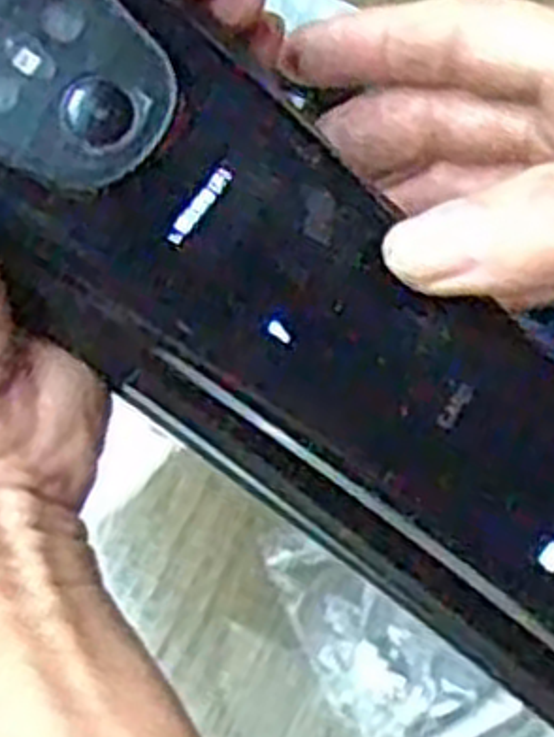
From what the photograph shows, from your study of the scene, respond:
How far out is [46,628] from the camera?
0.251 m

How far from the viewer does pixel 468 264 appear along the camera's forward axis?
0.799ft

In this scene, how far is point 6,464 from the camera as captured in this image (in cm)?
26.0

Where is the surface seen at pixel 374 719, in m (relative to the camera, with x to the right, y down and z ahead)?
(0.031, 0.109, 0.445)

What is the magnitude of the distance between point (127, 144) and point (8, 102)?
0.022m

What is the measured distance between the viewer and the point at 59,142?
251 mm

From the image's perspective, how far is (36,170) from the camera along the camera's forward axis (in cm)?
24.9

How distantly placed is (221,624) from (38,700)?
228mm

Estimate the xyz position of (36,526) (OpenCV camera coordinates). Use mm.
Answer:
(-43, 28, 261)

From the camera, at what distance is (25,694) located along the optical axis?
24.3 cm

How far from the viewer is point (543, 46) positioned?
27.9 centimetres

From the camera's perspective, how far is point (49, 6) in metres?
0.252

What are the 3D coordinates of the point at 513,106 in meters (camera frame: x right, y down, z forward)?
(0.053, -0.059, 0.302)

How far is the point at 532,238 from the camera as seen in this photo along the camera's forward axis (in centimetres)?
23.7

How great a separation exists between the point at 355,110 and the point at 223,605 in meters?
0.208
